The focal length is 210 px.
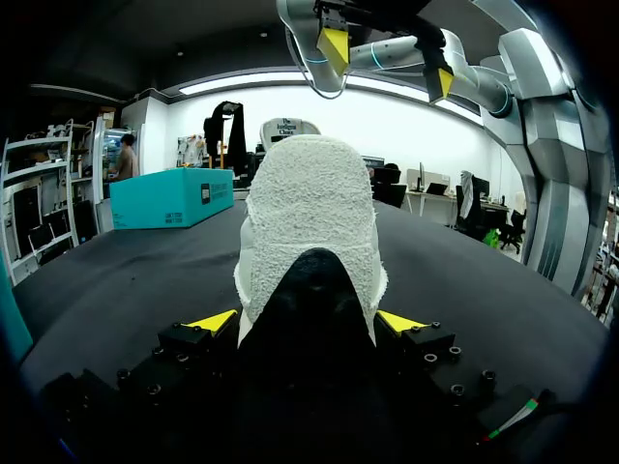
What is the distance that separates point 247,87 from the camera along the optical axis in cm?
265.2

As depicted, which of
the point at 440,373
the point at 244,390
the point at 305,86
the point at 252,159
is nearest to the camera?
the point at 440,373

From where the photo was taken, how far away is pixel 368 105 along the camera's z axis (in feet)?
9.123

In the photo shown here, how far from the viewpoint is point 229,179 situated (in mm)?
692

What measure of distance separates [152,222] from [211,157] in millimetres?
2261

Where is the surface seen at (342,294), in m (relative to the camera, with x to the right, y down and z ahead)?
(0.013, 0.022, 0.075)

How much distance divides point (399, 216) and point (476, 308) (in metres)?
0.501

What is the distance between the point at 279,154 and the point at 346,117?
3400 mm

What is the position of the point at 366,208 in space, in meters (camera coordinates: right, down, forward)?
(0.026, -0.013, 0.087)

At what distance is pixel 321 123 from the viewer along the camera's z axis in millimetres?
2869

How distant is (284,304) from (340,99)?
11.663 ft

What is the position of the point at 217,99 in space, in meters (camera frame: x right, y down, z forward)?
(-1.570, -2.386, 2.684)

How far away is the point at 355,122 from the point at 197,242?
10.821ft

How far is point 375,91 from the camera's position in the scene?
2.677 meters

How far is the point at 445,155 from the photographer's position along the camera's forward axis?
3000 millimetres

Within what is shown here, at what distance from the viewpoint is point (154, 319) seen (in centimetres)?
12.4

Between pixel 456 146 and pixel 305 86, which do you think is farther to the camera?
pixel 456 146

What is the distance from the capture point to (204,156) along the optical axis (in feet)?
9.655

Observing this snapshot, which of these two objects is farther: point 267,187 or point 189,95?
point 189,95

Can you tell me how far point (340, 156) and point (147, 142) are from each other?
3.818 meters

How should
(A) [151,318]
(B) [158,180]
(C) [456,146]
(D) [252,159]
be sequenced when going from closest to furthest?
(A) [151,318] < (B) [158,180] < (D) [252,159] < (C) [456,146]

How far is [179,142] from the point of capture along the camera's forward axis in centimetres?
284.7

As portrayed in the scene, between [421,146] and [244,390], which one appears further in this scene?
[421,146]
